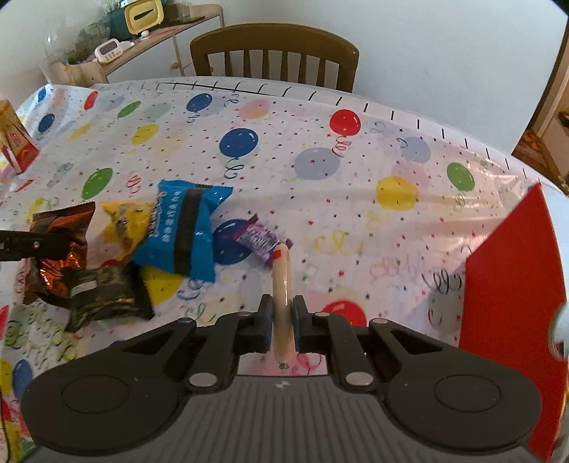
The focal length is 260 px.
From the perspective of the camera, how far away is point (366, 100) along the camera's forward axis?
0.323 meters

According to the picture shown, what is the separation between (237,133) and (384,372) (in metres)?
0.283

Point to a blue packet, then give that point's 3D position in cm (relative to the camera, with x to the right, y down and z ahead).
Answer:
[185,232], at (-6.9, -0.4, 18.4)

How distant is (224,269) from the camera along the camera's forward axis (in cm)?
19.7

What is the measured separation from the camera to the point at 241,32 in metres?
0.515

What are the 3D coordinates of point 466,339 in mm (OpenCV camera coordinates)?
(135, 74, 149)

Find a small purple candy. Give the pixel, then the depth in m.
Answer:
[257,239], 0.200 m

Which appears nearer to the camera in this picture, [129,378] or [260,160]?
[129,378]

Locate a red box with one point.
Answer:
[512,285]

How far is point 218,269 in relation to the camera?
0.197m

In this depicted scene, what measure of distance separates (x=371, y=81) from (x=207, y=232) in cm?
93.7

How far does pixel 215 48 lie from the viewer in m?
0.550

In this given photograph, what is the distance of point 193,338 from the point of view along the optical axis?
0.079 meters

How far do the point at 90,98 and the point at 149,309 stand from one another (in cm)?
48.6

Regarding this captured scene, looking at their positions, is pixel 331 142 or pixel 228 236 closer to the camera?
pixel 228 236

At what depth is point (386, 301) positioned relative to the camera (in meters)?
0.179

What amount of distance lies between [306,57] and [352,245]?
0.566m

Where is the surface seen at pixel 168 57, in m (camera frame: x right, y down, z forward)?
(-0.338, -0.541, 0.611)

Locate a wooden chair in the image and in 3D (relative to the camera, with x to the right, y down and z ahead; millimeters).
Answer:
[274, 38], at (-16, -484, 515)

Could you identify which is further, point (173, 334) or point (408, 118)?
point (408, 118)

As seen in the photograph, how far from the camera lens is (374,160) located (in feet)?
0.841
